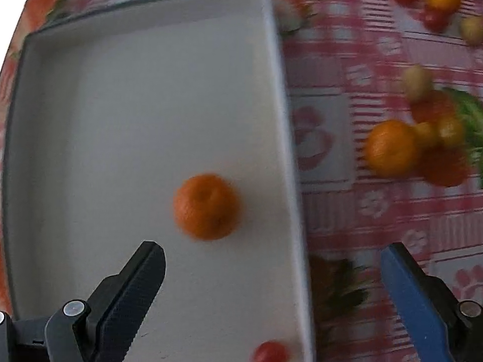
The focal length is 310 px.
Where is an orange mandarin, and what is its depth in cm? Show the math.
Location: (206, 206)
Endpoints: (173, 209), (241, 204)
Span in the image = sqrt((241 - 173)**2 + (209 - 204)**2) = 68 px
Actual span ~ 4.0 cm
Depth = focal length * actual span / span in the image = 310 * 4.0 / 68 = 18.2 cm
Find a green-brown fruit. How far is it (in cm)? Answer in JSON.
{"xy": [417, 82], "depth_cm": 20.5}
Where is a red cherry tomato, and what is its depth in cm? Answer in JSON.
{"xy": [270, 355], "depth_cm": 16.9}
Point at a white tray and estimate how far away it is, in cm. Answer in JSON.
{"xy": [79, 119], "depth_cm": 21.4}
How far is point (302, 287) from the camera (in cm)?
16.7
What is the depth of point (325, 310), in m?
0.193
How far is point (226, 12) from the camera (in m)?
0.226
